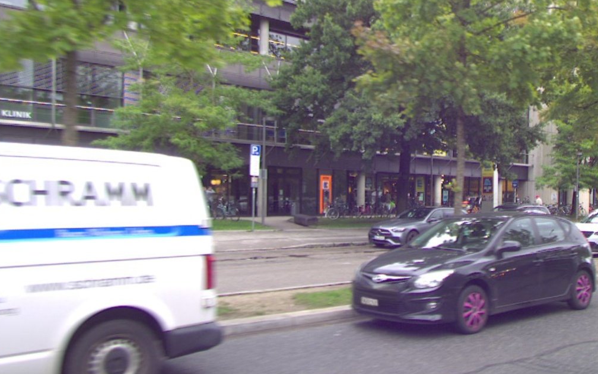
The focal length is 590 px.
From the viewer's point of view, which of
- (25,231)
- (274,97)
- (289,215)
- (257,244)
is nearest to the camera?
(25,231)

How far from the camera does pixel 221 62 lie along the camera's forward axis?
298 inches

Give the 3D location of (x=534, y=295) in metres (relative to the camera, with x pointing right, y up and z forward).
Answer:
(3.23, -1.43, 7.70)

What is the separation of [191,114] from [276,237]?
5.99 meters

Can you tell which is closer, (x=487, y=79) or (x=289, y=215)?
(x=487, y=79)

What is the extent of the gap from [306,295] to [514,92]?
5984 millimetres

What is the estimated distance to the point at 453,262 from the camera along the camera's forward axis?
22.7 ft

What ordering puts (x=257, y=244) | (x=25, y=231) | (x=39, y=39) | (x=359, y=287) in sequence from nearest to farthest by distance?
(x=25, y=231) → (x=39, y=39) → (x=359, y=287) → (x=257, y=244)

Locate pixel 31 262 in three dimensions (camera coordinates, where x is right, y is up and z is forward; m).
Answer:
(-1.82, -0.51, 4.37)

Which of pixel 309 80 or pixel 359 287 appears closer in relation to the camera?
pixel 359 287

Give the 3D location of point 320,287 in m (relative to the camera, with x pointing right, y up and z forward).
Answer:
(0.38, -1.60, 9.82)

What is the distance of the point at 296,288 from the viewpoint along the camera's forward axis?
9.66m

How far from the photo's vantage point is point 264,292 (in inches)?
363

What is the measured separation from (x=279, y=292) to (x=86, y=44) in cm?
439

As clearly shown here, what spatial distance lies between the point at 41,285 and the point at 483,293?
195 inches

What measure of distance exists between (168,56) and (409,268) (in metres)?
3.82

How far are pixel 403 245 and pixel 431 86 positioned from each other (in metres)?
3.41

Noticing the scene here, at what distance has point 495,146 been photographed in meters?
26.8

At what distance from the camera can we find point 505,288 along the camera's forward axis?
7.23 meters

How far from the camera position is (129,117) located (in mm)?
27328

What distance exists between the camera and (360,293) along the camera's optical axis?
24.4ft

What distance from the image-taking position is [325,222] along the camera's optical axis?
101 feet

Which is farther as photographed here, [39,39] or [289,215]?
[289,215]
